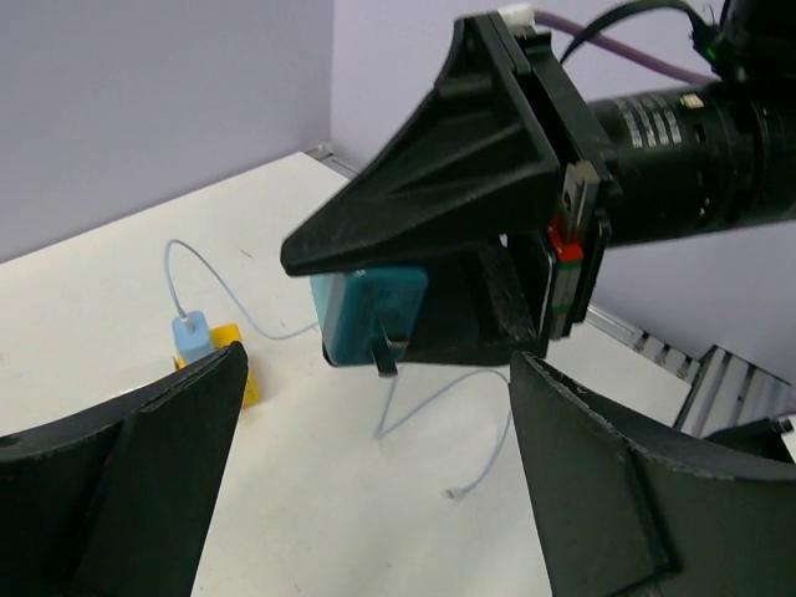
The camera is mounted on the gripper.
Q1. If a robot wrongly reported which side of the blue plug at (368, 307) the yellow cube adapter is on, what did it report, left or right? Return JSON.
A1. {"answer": "right"}

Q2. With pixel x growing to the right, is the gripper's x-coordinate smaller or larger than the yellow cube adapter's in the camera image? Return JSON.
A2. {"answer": "larger"}

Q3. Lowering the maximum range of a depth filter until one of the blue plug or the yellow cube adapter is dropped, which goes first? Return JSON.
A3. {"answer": "the yellow cube adapter"}

